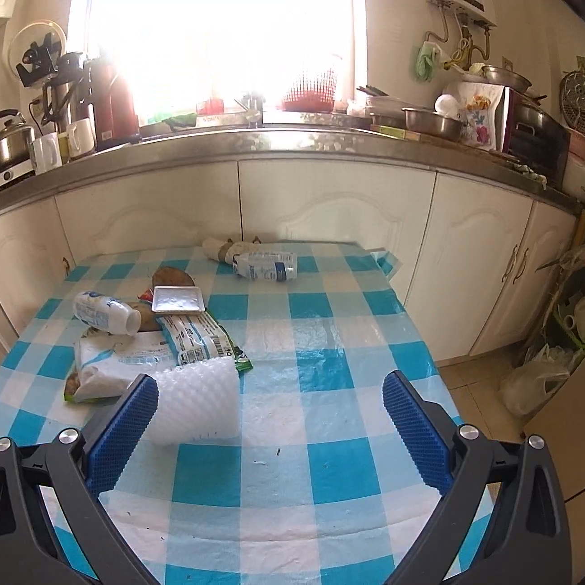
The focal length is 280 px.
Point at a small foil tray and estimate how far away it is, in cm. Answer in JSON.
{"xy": [177, 300], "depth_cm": 32.5}
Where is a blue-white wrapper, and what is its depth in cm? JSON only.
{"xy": [195, 338], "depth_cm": 28.8}
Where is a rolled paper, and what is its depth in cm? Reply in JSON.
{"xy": [222, 250], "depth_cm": 45.9}
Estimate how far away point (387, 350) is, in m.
0.304
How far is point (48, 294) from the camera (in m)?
0.565
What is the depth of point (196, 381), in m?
0.201
